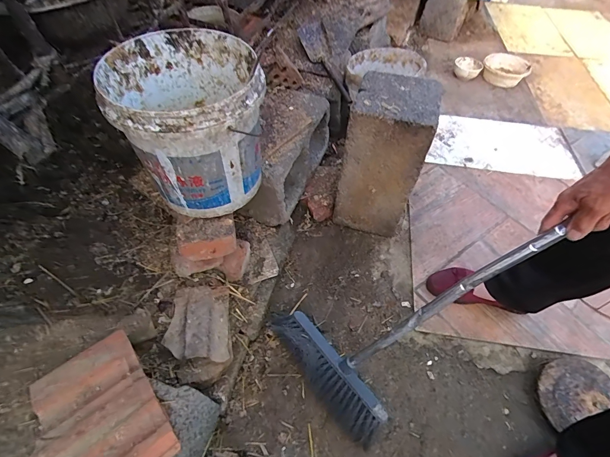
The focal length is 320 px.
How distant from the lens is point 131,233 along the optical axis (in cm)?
79.2

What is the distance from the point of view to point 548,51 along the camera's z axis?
1531 millimetres

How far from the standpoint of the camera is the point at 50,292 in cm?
64.6

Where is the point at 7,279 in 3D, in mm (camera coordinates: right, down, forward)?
(-590, 101, 644)

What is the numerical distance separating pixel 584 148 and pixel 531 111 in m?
0.247

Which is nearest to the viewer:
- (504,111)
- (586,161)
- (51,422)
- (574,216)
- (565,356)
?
(574,216)

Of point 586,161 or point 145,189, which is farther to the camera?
point 586,161

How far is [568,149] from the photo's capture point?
3.738ft

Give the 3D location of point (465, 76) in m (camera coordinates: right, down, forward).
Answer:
(0.682, -0.648, 1.376)

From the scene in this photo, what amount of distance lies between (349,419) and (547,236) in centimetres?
47.3

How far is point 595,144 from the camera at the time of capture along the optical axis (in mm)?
1138

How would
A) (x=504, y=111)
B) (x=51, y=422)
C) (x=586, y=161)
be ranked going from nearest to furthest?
(x=51, y=422), (x=586, y=161), (x=504, y=111)

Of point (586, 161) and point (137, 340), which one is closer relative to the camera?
point (137, 340)

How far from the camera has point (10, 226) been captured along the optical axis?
711 millimetres

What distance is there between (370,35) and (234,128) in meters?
0.885

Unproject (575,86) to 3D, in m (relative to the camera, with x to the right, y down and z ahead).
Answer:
(1.115, -0.584, 1.334)

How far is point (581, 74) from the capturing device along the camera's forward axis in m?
1.400

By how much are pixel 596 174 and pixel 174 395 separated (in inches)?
24.84

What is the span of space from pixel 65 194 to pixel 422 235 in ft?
3.193

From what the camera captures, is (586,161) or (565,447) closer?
(565,447)

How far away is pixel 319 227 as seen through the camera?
96.1 centimetres

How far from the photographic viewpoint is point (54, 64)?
500 millimetres

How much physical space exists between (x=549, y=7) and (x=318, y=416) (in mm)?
2453
